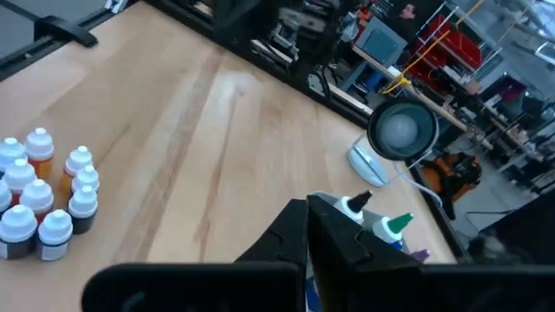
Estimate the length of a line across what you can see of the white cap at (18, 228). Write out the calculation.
Physical size ≈ 2.5 cm
Endpoints: (18, 204), (18, 242)
Apparent size = 242 - 204 = 38 px
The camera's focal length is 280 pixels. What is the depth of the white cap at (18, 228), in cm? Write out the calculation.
Depth = focal length * physical size / apparent size = 280 * 2.5 / 38 = 18.4 cm
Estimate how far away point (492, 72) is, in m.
4.335
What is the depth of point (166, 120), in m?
0.359
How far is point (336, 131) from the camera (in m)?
0.638
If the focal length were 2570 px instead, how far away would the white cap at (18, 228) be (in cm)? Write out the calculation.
Depth = focal length * physical size / apparent size = 2570 * 2.5 / 38 = 169.1 cm
